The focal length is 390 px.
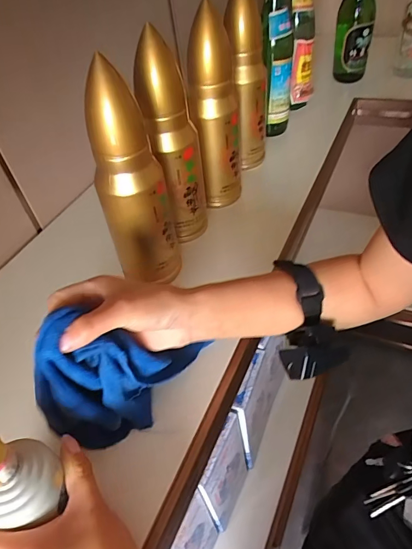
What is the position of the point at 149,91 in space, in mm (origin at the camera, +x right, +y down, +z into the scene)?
(-63, -204, 453)

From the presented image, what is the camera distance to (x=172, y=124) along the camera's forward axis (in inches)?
17.13

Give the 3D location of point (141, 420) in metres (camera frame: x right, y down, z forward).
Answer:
(-0.059, 0.134, 0.358)

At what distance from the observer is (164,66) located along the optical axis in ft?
1.42

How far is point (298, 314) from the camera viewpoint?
1.195ft

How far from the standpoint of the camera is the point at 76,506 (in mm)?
268

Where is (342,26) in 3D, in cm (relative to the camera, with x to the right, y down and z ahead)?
(28.2, -51.2, 83.2)

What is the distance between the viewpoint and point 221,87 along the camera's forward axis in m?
0.48

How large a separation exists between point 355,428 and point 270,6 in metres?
0.97

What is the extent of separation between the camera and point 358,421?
1034 mm

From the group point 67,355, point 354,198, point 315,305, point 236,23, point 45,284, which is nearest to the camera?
point 67,355

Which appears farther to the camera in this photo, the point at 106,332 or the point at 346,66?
the point at 346,66

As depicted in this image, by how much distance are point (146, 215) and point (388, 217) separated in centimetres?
23.3

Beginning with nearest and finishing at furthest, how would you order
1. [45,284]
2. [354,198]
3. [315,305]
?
[315,305]
[45,284]
[354,198]

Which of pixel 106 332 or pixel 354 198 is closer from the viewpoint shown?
pixel 106 332

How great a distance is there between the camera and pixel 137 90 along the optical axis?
448mm

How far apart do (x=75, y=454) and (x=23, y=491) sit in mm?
45

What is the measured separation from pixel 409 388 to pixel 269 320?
918 mm

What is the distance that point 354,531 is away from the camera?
1.366 feet

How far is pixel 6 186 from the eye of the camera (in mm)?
535

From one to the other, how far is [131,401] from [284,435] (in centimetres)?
58.9

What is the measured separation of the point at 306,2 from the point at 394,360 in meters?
0.88

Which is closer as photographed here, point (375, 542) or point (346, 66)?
point (375, 542)
